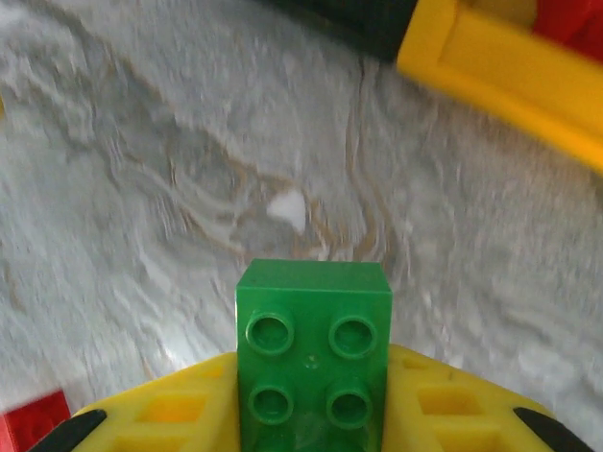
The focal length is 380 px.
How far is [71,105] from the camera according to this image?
21.8 cm

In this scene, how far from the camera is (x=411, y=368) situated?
7.8 cm

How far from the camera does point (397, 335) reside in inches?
6.76

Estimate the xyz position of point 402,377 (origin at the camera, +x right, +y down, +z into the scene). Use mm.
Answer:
(20, 30, 73)

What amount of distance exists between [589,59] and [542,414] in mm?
124

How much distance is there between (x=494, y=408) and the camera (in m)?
0.062

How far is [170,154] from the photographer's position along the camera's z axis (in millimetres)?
203

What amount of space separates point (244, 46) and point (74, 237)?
141mm

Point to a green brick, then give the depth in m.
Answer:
[313,332], 0.076 m

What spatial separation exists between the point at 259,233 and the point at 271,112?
63 millimetres

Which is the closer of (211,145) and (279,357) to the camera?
(279,357)

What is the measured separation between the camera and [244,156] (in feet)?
0.637

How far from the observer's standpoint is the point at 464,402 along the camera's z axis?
6.8cm

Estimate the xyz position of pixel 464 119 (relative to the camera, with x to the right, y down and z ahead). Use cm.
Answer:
(7.6, -5.0, 17.4)

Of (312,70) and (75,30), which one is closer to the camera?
(312,70)

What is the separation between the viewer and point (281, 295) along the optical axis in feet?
0.247

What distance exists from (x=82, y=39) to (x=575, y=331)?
0.980ft

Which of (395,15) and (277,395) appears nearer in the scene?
(277,395)
